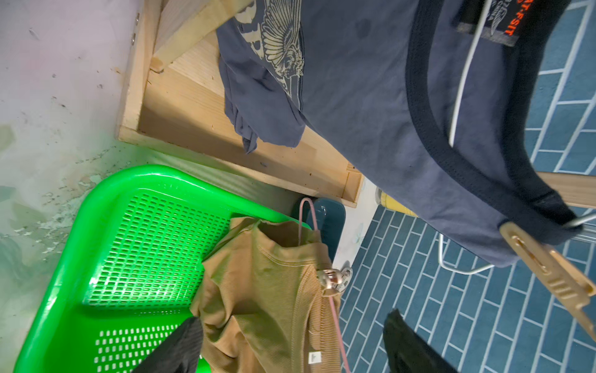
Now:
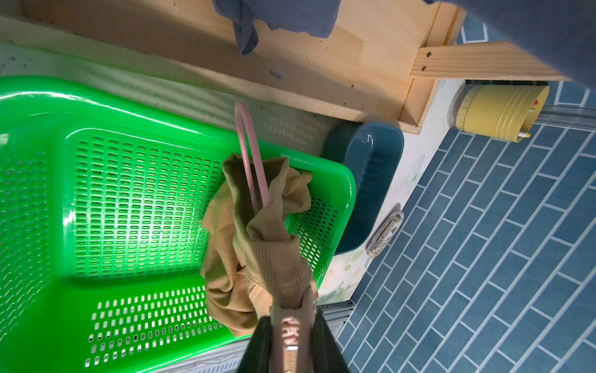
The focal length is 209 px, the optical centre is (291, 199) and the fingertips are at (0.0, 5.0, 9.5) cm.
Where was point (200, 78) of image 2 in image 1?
[225, 166]
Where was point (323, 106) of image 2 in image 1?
[293, 186]
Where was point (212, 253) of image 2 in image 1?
[207, 290]
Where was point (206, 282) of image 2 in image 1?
[201, 317]
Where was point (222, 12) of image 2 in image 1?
[239, 133]
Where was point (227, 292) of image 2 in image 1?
[219, 329]
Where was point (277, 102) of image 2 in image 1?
[265, 182]
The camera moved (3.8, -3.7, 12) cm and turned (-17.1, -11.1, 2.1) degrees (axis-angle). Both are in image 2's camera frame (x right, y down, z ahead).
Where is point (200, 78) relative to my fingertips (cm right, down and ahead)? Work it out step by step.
In image 1: (225, 166)
Lens distortion: small
Corrected for the turn = (225, 166) rotated by (17.1, 11.1, -2.1) degrees = (261, 102)
Parallax in x = 261 - 200 = 61 px
Pixels from centre = 261 - 291 = -30 px
Depth = (focal length * move right - pixels from centre * move ahead) / parallax = (209 * 3.8 - (-30) * 12) / 61 = (794.2 - (-360)) / 61 = 1154.2 / 61 = 18.9 cm
Right of the camera ~ -8.3 cm
Down from the camera ~ -10.3 cm
Offset = (right, down, depth) - fingertips = (-8.3, -10.3, 18.9) - (0.0, 5.0, 9.5) = (-8.3, -15.3, 9.4) cm
Is that point where the fingertips would close? no
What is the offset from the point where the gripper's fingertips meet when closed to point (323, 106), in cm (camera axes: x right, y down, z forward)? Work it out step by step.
In image 1: (293, 186)
Lens distortion: small, but non-square pixels can throw off triangulation
Estimated depth ~ 28.5 cm
Right of the camera ~ 4.5 cm
Down from the camera ~ -11.9 cm
Offset = (right, down, depth) - fingertips = (4.5, -11.9, 28.5) - (0.0, 5.0, 9.5) = (4.5, -16.9, 19.0) cm
Is that point where the fingertips would close? no
